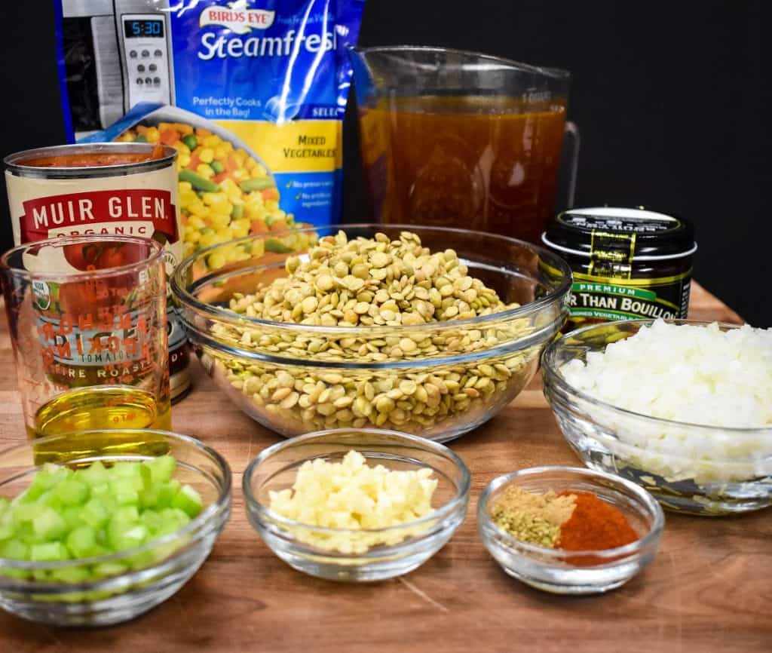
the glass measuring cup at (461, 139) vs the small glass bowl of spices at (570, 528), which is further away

The glass measuring cup

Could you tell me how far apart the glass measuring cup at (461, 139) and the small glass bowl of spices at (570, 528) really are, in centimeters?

About 26.0 centimeters

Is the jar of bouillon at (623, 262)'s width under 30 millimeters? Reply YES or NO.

NO

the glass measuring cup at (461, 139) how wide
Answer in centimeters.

About 12.0 centimeters

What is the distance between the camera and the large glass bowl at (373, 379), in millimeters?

About 534 millimeters

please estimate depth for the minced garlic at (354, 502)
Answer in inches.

About 18.5 inches

